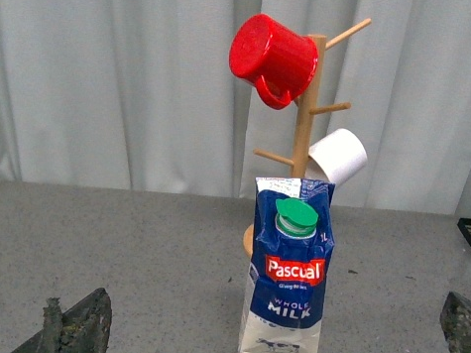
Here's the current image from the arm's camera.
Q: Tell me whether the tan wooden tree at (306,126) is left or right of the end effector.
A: The answer is right.
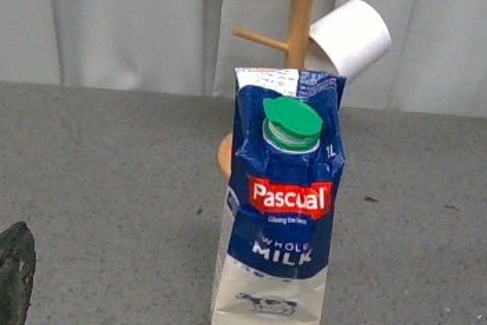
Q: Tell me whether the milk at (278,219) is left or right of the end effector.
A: The answer is right.
